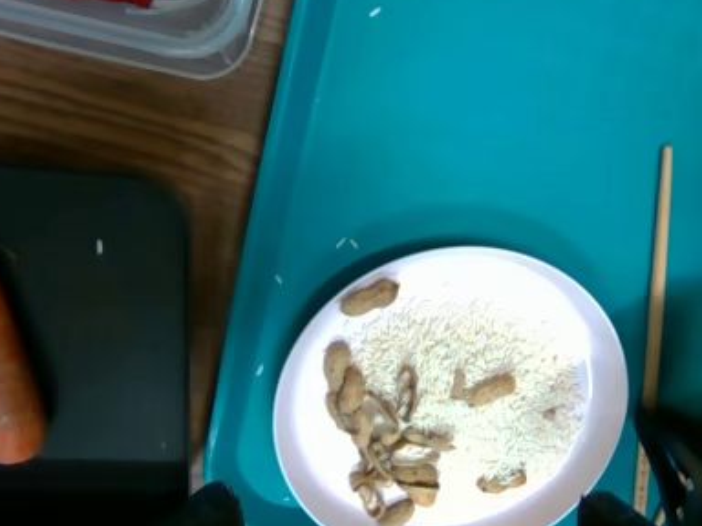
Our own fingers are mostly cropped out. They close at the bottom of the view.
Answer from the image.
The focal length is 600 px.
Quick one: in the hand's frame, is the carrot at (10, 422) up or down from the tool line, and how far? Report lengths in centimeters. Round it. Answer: 9 cm down
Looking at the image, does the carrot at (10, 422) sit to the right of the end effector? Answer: nope
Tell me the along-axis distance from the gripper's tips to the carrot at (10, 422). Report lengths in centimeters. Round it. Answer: approximately 14 cm
